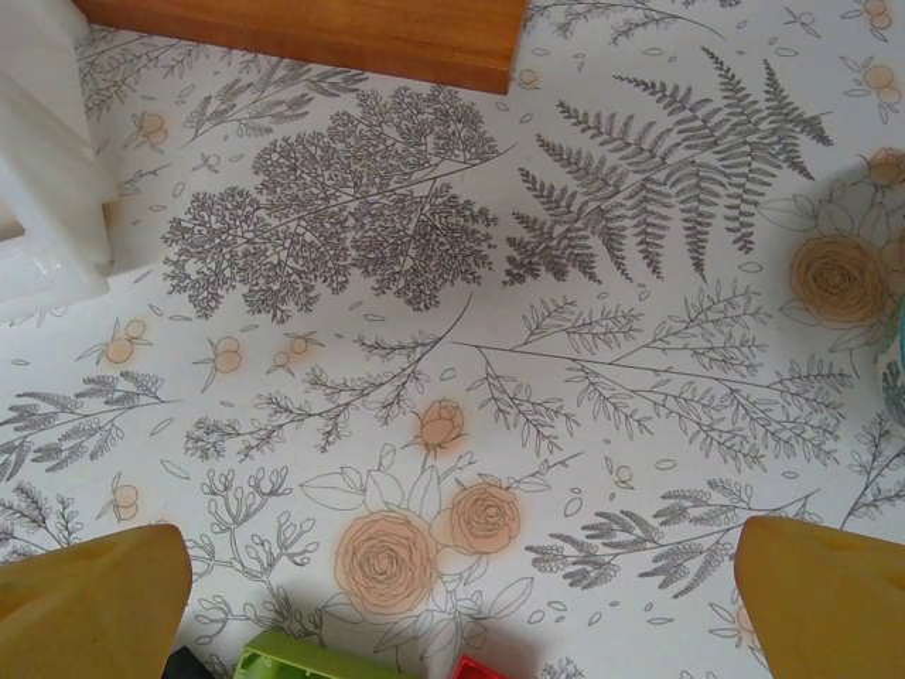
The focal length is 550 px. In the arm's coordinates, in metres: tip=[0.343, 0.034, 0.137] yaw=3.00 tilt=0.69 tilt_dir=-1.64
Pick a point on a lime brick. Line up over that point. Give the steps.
Lime brick: at (304, 658)
Where the gripper would land: (479, 512)
Error right in the picture ≈ -0.061 m
Error up in the picture ≈ -0.046 m
Picture right, in the arm's axes = (cos(yaw), sin(yaw)) = (cos(3.00), sin(3.00)) = (-0.990, 0.141)
Picture up, in the arm's axes = (-sin(yaw), cos(yaw)) = (-0.141, -0.990)
Move = error right × picture right + error up × picture up = -0.061 × (-0.990, 0.141) + (-0.046) × (-0.141, -0.990) = (0.067, 0.037) m
Goal = tip + move = (0.343, 0.034) + (0.067, 0.037) = (0.410, 0.071) m
Length of the move = √(0.067² + 0.037²) = 0.077 m
Lined up to begin with (within 0.02 m)? 0.077 ≥ 0.02, so no
